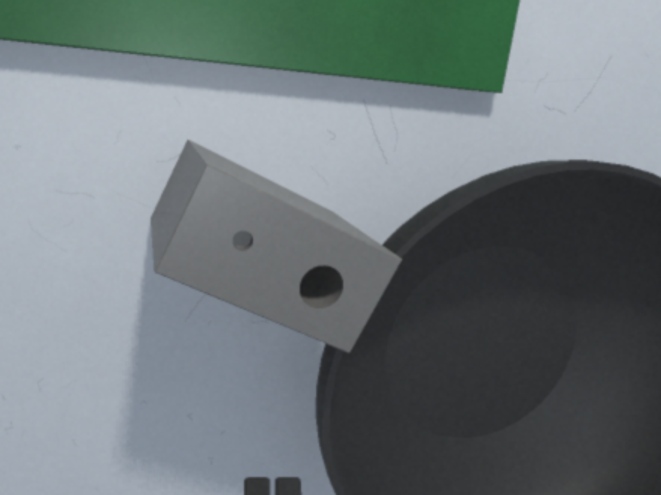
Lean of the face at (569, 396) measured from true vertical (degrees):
65 degrees
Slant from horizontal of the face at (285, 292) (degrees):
0 degrees
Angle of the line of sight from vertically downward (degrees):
23 degrees
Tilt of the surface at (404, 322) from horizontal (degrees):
1 degree
